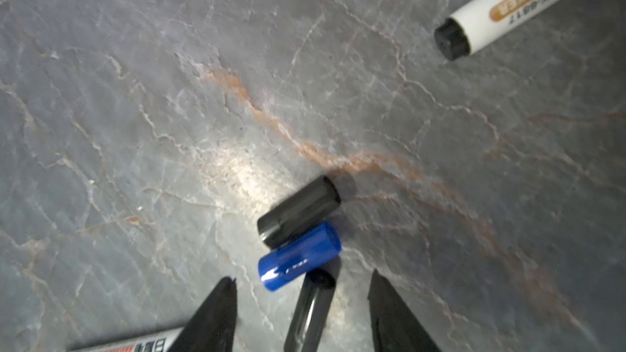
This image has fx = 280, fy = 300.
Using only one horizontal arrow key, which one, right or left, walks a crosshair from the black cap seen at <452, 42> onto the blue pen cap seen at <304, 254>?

Left

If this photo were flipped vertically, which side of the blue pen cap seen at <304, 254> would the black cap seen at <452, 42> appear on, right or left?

Right

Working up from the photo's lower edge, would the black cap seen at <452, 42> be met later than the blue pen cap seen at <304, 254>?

Yes

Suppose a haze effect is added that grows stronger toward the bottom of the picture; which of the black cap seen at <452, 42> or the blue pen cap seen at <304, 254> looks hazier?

The blue pen cap

